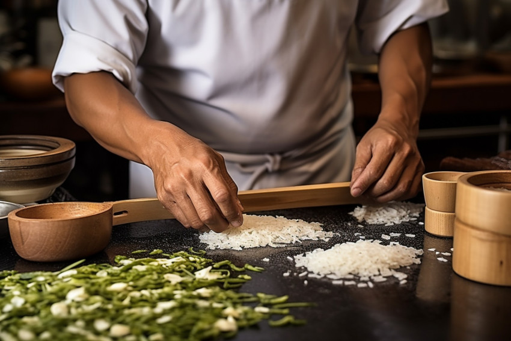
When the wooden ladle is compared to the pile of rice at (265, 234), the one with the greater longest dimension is the wooden ladle.
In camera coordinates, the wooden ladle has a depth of 1.5 metres.
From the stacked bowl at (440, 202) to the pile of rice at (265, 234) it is 0.3 metres.
